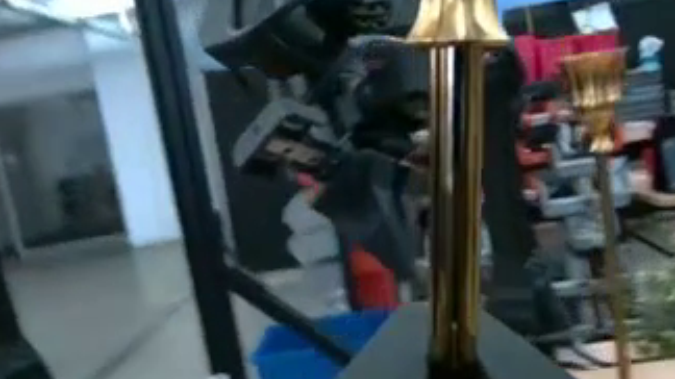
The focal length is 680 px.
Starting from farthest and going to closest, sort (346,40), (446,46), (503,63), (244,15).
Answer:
1. (503,63)
2. (346,40)
3. (244,15)
4. (446,46)

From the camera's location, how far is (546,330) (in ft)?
2.435

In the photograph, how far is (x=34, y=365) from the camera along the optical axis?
80.5cm

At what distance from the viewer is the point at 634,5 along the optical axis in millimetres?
4796

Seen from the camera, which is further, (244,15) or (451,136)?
(244,15)

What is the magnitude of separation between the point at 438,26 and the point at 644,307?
0.604m

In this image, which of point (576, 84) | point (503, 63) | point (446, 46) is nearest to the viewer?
point (446, 46)

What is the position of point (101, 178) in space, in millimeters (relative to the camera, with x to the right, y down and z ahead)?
(-1798, -82, 5226)

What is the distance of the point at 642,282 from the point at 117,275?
16.708 feet

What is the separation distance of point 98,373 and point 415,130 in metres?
3.780

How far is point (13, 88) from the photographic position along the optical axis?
5072 millimetres

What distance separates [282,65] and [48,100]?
513.6 centimetres

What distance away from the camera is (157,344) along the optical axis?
4.095 metres

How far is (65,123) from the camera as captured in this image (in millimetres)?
5157

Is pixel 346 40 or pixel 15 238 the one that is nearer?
pixel 346 40

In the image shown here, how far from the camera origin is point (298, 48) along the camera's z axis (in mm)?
464

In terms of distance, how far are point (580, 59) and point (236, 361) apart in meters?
0.590

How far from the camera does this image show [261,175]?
16.82 inches

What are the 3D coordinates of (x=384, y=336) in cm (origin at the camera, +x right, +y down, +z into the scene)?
(0.6, 1.9, 8.9)

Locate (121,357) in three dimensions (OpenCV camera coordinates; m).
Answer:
(-1.276, 0.999, 4.018)

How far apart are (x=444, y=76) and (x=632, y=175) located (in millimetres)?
2610

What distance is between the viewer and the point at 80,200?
5204 mm

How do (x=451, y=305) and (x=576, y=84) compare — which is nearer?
(x=451, y=305)
